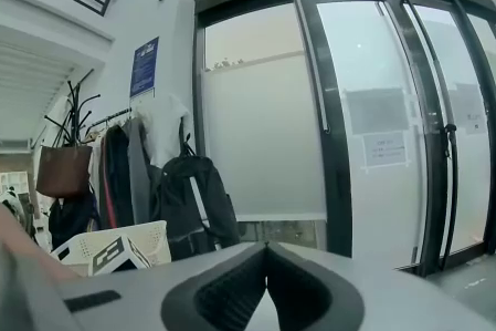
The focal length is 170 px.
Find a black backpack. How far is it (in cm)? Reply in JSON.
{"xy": [197, 207], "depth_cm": 69.7}
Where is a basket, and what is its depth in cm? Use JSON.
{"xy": [148, 236], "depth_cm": 49.7}
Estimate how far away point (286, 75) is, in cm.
114.7
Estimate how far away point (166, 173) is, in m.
0.66
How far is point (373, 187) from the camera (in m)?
1.02
